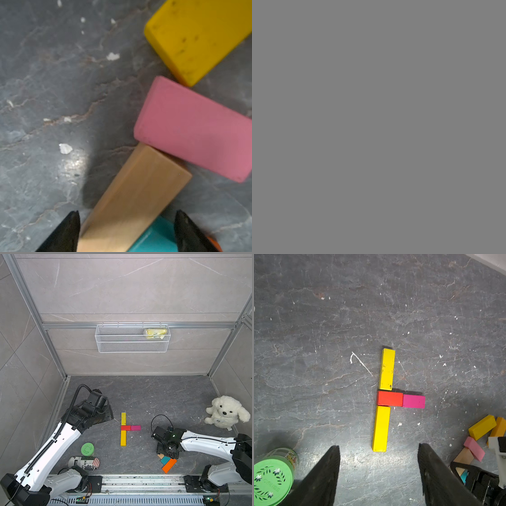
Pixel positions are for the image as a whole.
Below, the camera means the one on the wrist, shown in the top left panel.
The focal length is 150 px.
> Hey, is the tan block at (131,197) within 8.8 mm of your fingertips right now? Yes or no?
No.
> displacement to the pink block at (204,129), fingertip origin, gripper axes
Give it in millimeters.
Right 33 mm, then up 57 mm, then forward 0 mm.
